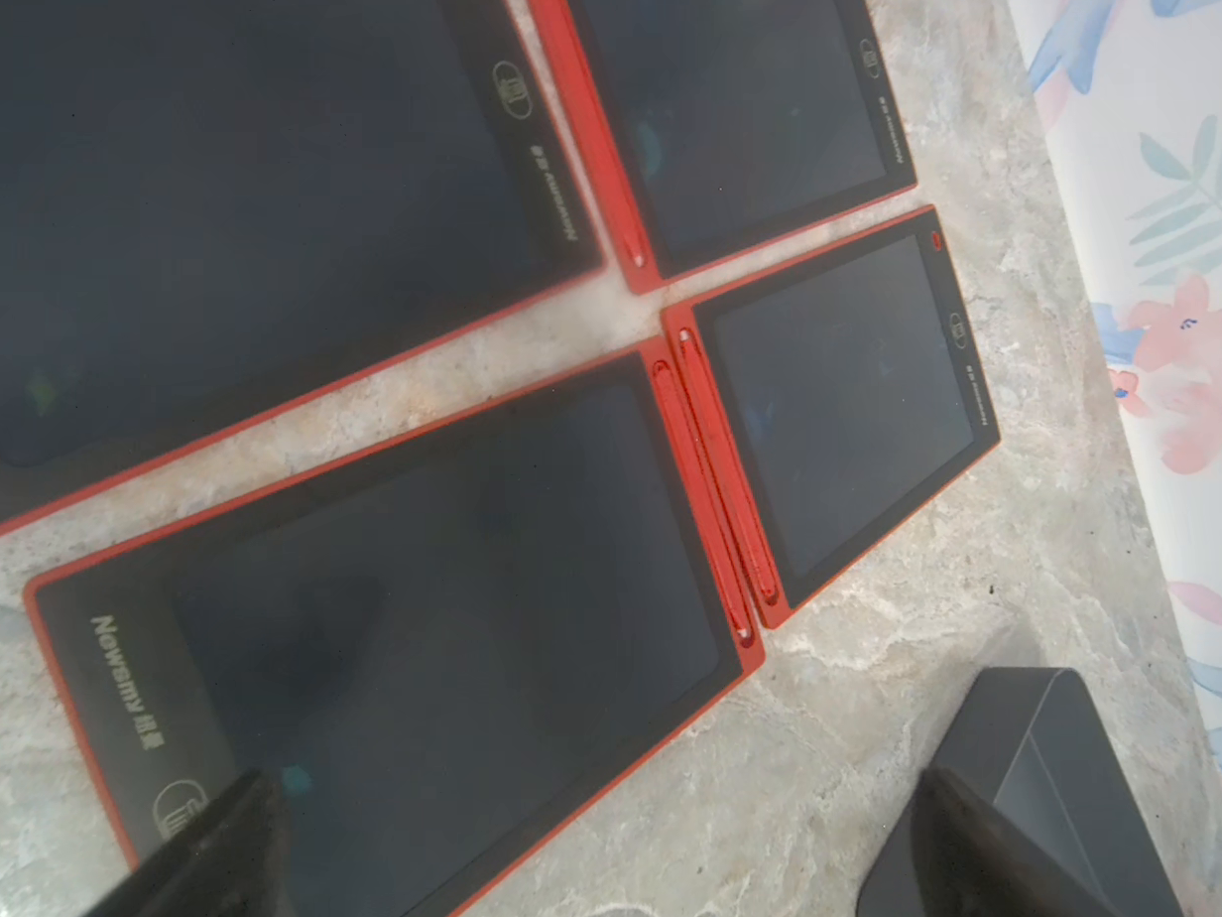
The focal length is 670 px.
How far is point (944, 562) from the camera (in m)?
0.380
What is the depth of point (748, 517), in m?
0.301
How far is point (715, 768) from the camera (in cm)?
28.3
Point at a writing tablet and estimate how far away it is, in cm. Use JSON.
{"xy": [433, 630], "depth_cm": 22.5}
